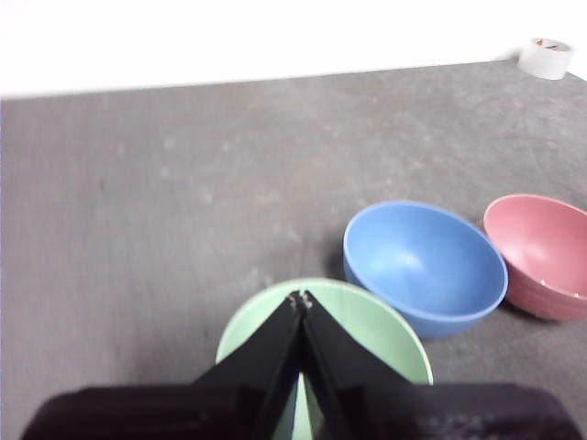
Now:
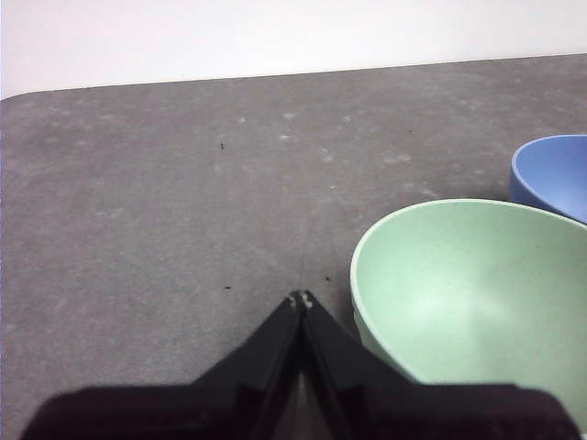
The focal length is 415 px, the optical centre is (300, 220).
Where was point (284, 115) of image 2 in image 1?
[165, 143]
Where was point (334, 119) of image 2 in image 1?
[213, 149]
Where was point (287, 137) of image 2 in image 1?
[168, 174]
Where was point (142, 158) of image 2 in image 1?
[18, 206]
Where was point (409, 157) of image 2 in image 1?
[279, 195]
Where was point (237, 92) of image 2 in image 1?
[113, 110]
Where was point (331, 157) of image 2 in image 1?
[211, 197]
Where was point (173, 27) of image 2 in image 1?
[36, 41]
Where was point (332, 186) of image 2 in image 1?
[211, 233]
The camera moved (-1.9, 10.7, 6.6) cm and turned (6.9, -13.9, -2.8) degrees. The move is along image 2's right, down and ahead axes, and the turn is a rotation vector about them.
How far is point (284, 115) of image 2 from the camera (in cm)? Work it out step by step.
Same point in image 1: (165, 143)
Lens distortion: small
With the camera's turn undone = (165, 143) rotated by (-6.9, 13.9, 2.8) degrees = (274, 193)
Shift in y = 193 - 115 = 78 px
Pixels from centre = 193 - 220 = -27 px
Depth = (focal length * move down - pixels from centre * move ahead) / shift = (415 * 10.7 - (-27) * 6.6) / 78 = (4440.5 - (-178.2)) / 78 = 4618.7 / 78 = 59.2 cm
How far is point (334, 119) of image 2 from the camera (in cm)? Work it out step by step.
Same point in image 1: (213, 149)
Lens distortion: small
With the camera's turn undone = (213, 149) rotated by (-6.9, 13.9, 2.8) degrees = (318, 199)
Shift in y = 199 - 119 = 80 px
Pixels from centre = 199 - 220 = -21 px
Depth = (focal length * move down - pixels from centre * move ahead) / shift = (415 * 10.7 - (-21) * 6.6) / 80 = (4440.5 - (-138.6)) / 80 = 4579.1 / 80 = 57.2 cm
